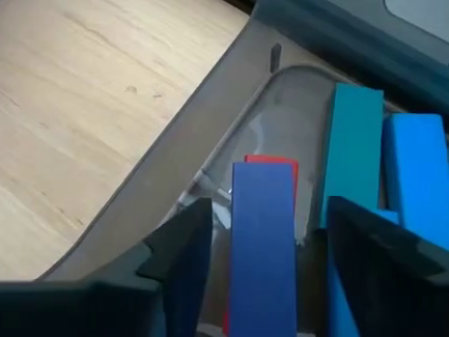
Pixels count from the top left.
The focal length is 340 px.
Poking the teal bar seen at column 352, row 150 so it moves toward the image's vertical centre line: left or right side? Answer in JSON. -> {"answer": "right"}
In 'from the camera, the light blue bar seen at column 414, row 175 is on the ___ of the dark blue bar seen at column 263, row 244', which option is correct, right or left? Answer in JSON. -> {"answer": "right"}
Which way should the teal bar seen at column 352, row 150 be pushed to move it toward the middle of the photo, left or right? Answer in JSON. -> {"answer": "left"}
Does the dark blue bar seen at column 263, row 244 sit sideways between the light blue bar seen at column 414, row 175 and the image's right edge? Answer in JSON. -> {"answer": "no"}
